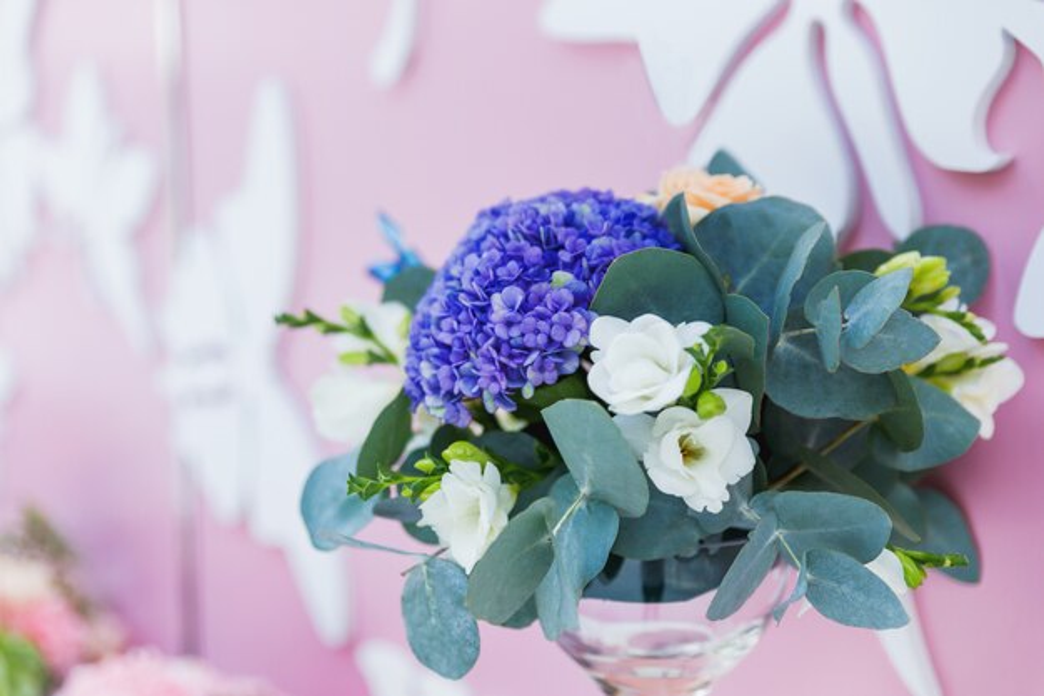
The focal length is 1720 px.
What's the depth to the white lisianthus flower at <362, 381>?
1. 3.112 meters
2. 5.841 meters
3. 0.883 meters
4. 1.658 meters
3
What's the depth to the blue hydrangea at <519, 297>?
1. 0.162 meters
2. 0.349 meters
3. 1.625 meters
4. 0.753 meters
4
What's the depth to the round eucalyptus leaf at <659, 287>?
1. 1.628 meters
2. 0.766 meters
2
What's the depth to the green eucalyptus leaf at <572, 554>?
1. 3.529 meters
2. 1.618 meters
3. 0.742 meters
3
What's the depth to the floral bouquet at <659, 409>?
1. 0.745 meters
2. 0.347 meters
1
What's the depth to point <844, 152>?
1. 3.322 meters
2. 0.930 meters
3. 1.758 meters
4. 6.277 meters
2
